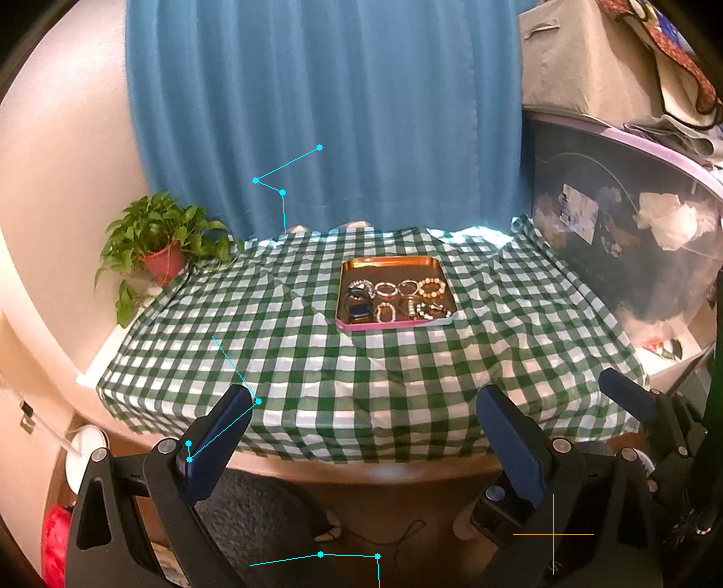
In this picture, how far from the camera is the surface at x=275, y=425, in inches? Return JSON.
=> {"value_in": 15.8}
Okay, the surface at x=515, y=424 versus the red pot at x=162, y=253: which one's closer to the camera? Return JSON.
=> {"value": "surface at x=515, y=424"}
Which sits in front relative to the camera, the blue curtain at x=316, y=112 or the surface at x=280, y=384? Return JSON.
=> {"value": "surface at x=280, y=384"}
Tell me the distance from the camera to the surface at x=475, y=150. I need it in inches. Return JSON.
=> {"value_in": 26.1}
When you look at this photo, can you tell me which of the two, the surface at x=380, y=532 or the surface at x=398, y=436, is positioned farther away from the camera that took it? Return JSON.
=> {"value": "surface at x=380, y=532"}
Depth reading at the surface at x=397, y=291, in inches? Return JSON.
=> {"value_in": 25.3}
